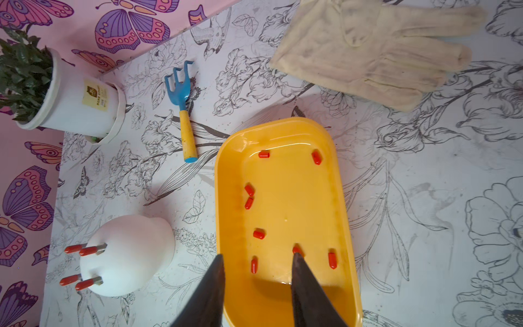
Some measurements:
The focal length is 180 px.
In the wrist camera image, the vertical offset of the pale glove located at (376, 54) from the gripper's pointing line is 97 millimeters up.
Relative to my fingers, the pale glove located at (376, 54) is on my right.
Depth-wise, along the approach, the pale glove located at (376, 54) lies in front of the fingers by 235 millimeters.
